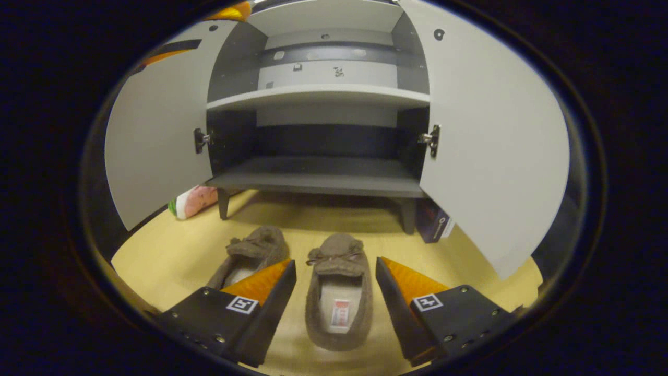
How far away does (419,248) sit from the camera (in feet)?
1.001

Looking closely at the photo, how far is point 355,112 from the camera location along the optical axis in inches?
19.58

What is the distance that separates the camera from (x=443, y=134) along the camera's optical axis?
8.46 inches

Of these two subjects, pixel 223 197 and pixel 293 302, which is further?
pixel 223 197

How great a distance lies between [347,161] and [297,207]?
8.04 inches

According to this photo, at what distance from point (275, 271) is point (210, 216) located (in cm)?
39.9

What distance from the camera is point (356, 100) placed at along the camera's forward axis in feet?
1.113

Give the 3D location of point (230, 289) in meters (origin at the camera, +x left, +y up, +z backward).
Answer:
(0.068, -0.072, -0.076)

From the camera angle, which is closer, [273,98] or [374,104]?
[273,98]

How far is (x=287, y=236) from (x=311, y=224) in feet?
0.224

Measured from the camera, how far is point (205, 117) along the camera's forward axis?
0.251 metres

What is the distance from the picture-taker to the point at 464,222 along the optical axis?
0.175m

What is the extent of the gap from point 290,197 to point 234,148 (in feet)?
0.794

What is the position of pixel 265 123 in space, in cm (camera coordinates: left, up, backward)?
(25.0, 27.9, -51.9)

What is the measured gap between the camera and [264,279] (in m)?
0.099

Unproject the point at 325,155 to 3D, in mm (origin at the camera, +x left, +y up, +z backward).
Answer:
(31, 136, -536)

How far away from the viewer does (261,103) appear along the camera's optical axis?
0.325m

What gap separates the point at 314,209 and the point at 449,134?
0.368 metres

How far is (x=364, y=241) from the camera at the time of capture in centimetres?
33.4

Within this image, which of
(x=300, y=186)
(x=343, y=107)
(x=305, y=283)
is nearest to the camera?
(x=305, y=283)

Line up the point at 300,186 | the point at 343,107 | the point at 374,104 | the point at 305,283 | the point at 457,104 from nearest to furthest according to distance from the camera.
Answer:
the point at 457,104
the point at 305,283
the point at 300,186
the point at 374,104
the point at 343,107

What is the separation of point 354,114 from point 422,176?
1.137 feet

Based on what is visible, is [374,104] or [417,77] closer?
[417,77]
